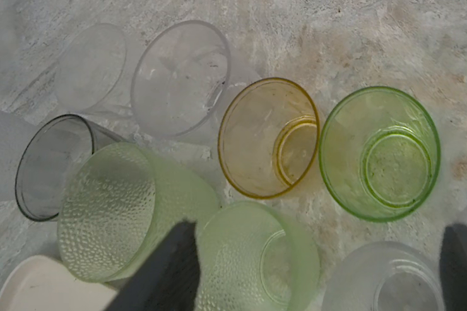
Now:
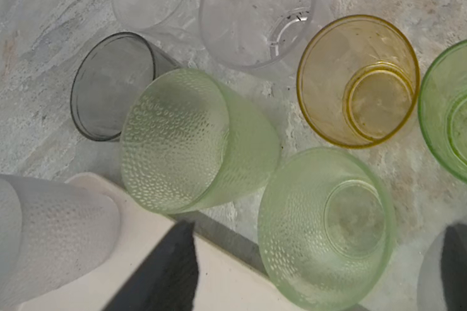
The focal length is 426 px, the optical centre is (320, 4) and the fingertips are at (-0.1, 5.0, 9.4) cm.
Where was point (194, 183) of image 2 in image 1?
[135, 251]
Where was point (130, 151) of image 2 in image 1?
[68, 227]
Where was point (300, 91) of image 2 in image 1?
[221, 153]
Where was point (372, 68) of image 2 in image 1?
[298, 122]
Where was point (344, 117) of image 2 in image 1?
[274, 170]
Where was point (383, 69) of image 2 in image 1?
[307, 122]
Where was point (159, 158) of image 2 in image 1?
[99, 231]
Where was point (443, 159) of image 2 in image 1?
[343, 201]
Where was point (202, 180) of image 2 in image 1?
[132, 246]
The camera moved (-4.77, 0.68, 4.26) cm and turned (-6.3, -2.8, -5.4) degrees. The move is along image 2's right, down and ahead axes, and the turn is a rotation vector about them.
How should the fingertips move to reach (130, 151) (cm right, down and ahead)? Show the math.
In image 1: (68, 227)
Lens distortion: small
Without the rotation = (68, 227) rotated by (6.3, 2.8, 5.4) degrees = (90, 144)
Disparity in x = 90 − 130 = -40 px
Pixels from centre = 90 − 320 = -230 px
Depth = (focal length × move right − pixels from centre × move ahead) / disparity = (426 × (-4.77) − (-230) × 4.26) / (-40) = (-2032.02 − (-979.8)) / (-40) = -1052.22 / (-40) = 26.3 cm
Right of the camera ≈ -11.7 cm
Down from the camera ≈ 8.5 cm
From the fingertips = (right, down, depth) − fingertips = (-11.7, 8.5, 26.3) − (-0.1, 5.0, 9.4) = (-11.6, 3.5, 16.9) cm
Would the fingertips close on that exact spot? no
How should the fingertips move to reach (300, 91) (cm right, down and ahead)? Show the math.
In image 1: (221, 153)
Lens distortion: small
Without the rotation = (221, 153) rotated by (6.3, 2.8, 5.4) degrees = (234, 92)
Disparity in x = 234 − 300 = -66 px
Pixels from centre = 234 − 320 = -86 px
Depth = (focal length × move right − pixels from centre × move ahead) / disparity = (426 × (-4.77) − (-86) × 4.26) / (-66) = (-2032.02 − (-366.36)) / (-66) = -1665.66 / (-66) = 25.2 cm
Right of the camera ≈ -1.2 cm
Down from the camera ≈ 4.9 cm
From the fingertips = (right, down, depth) − fingertips = (-1.2, 4.9, 25.2) − (-0.1, 5.0, 9.4) = (-1.1, -0.1, 15.8) cm
Would the fingertips close on that exact spot? no
